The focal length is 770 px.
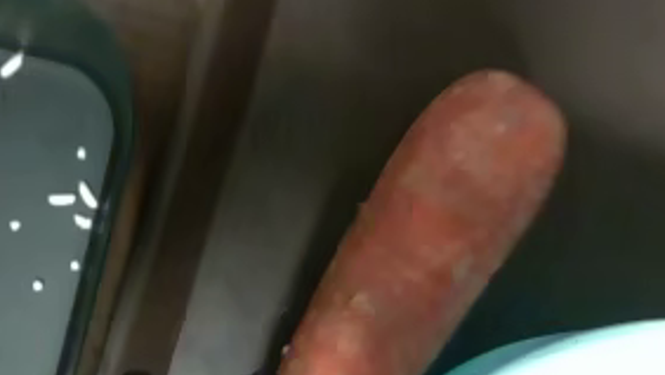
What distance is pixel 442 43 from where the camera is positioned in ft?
0.56

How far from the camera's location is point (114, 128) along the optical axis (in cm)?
16.2

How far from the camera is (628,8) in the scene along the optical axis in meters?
0.18

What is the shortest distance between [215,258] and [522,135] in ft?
0.22

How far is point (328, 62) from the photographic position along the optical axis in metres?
0.17

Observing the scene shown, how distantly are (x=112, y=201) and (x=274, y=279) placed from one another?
39mm

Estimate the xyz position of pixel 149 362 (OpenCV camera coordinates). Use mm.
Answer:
(-40, 38, 163)

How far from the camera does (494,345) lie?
0.17m

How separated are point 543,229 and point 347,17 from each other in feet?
0.20

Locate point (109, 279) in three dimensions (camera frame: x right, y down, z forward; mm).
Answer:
(-49, 20, 163)

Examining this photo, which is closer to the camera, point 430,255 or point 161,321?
point 430,255

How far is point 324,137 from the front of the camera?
6.64 inches

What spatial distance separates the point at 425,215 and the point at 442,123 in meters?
0.02

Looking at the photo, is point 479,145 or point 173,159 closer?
point 479,145

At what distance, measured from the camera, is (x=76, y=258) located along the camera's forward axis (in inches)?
6.34

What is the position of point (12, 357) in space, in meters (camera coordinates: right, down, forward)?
(-0.069, 0.037, 0.159)

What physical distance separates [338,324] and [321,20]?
6.6 centimetres

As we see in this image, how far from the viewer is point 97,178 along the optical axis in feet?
0.53

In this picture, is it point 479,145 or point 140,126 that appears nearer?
point 479,145

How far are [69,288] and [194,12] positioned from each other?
0.07 meters

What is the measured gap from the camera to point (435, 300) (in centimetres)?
14.4
